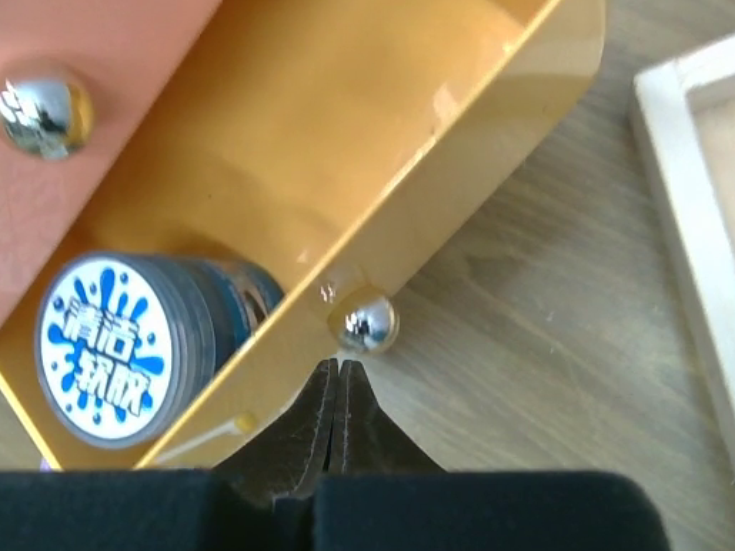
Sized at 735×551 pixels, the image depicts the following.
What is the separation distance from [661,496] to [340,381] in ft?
0.74

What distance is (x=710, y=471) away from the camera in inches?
10.34

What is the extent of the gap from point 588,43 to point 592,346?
0.16 metres

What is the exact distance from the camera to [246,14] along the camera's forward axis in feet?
0.82

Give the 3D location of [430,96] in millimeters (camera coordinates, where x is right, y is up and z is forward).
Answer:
(26, 73, 232)

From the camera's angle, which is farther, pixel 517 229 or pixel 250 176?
pixel 517 229

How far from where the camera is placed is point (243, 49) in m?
0.25

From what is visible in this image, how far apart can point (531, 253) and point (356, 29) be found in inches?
5.51

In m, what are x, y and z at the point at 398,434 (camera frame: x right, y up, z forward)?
(0.005, -0.027, 0.094)

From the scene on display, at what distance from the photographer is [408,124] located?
0.774 feet

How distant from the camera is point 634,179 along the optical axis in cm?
27.6

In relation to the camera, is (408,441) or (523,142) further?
(523,142)

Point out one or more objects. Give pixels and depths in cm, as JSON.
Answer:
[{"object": "grey round tin", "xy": [114, 349], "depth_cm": 18.8}]

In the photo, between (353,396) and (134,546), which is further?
(353,396)

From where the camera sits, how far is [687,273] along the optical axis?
0.23 meters

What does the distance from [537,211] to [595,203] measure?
1.12 inches

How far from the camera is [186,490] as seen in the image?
3.4 centimetres

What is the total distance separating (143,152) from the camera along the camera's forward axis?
263 millimetres
